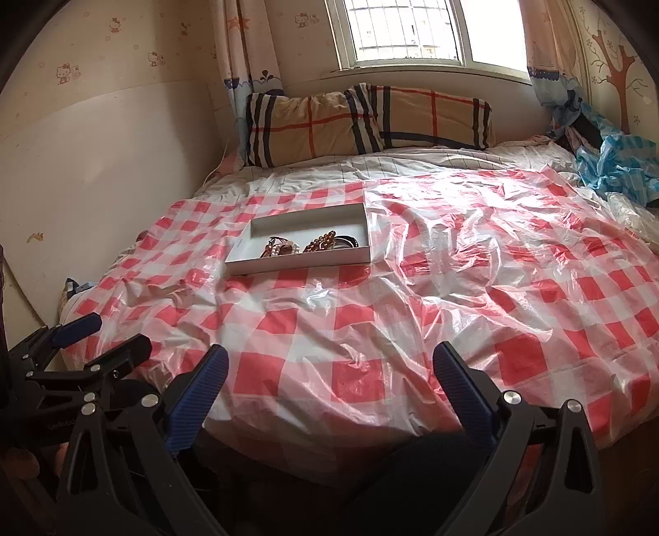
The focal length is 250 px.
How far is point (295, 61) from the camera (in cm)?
95.1
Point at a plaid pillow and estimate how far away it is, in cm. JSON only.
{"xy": [298, 129], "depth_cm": 100.1}
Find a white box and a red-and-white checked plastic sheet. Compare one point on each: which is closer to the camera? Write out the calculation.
White box: at (300, 226), depth ≈ 61.0 cm
Red-and-white checked plastic sheet: at (502, 265), depth ≈ 34.8 cm
Compare the depths: 34.8 < 61.0
Closer: red-and-white checked plastic sheet
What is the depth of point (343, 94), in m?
0.969
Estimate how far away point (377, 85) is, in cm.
96.6
